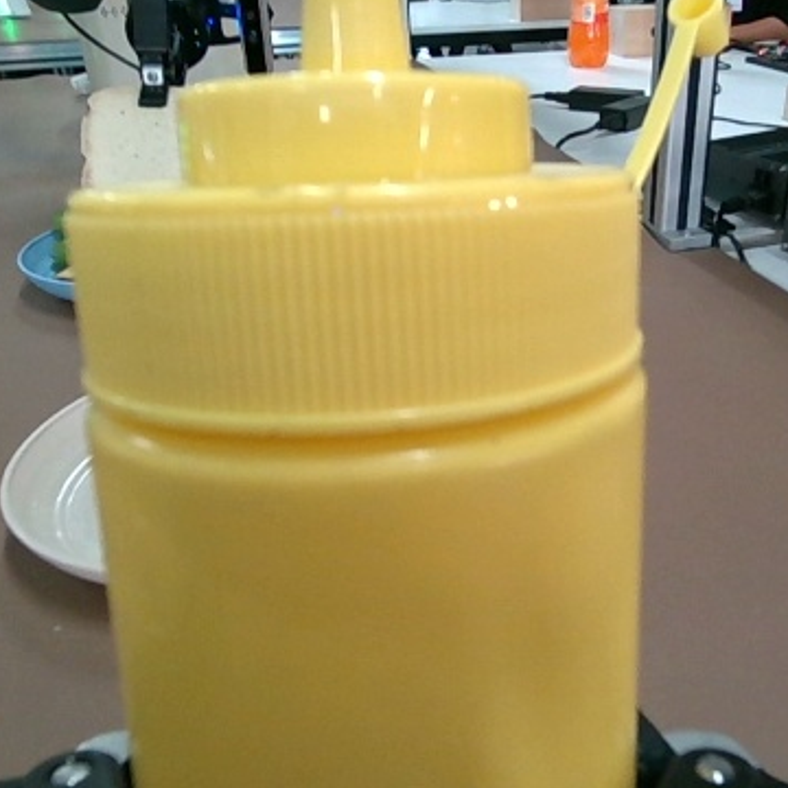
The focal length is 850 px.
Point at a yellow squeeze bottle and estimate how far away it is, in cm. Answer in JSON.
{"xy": [360, 338], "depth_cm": 6.8}
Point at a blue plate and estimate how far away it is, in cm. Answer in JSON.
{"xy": [36, 259], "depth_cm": 66.4}
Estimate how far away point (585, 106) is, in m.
1.240
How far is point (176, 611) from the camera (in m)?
0.077
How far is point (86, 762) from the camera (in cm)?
10.8
